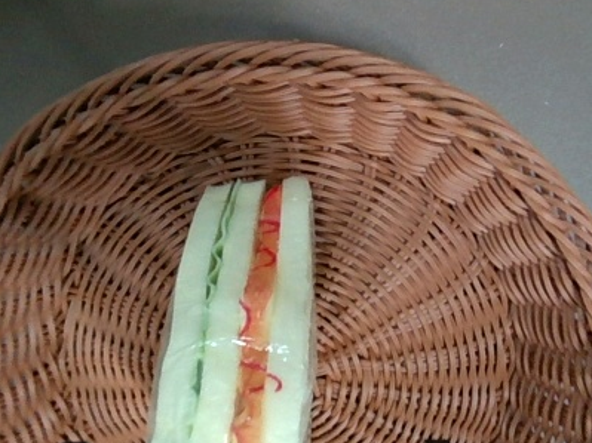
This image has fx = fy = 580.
Euclidean distance the basket located at (479,304) to the sandwich located at (239,365):
119 millimetres
closest to lens, the sandwich located at (239,365) or point (447,73):
the sandwich located at (239,365)
more distant: point (223,359) or the basket located at (479,304):
the basket located at (479,304)
measured depth of point (300,113):
231 millimetres
distance point (160,77) to point (73,71):
80 millimetres
